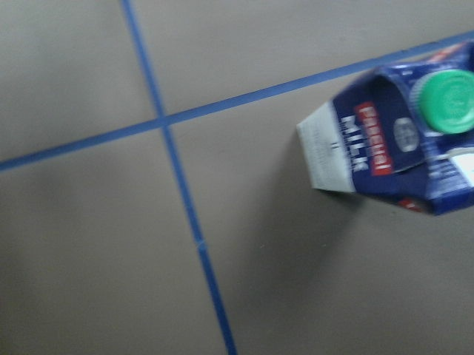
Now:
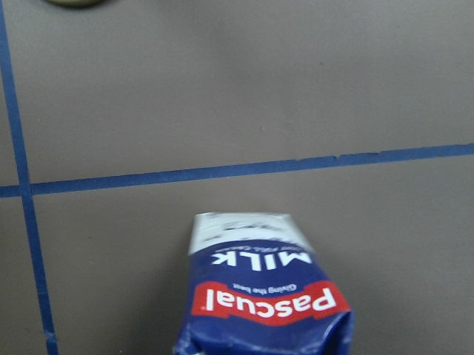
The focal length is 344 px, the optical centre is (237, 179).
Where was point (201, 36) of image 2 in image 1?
out of view
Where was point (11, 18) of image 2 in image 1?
out of view
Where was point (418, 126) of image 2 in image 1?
out of view
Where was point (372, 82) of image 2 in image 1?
out of view
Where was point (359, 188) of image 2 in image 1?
hidden
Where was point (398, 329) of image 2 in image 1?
out of view
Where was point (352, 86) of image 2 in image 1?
out of view
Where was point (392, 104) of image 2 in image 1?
out of view
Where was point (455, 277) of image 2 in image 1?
out of view
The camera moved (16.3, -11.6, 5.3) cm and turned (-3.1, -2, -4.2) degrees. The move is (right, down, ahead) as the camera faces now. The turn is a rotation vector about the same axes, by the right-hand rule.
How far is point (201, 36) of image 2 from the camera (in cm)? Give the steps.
In image 1: out of view, so can't triangulate
Estimated depth ≈ 28.0 cm
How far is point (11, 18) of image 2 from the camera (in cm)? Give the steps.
In image 1: out of view, so can't triangulate
Estimated depth ≈ 27.8 cm
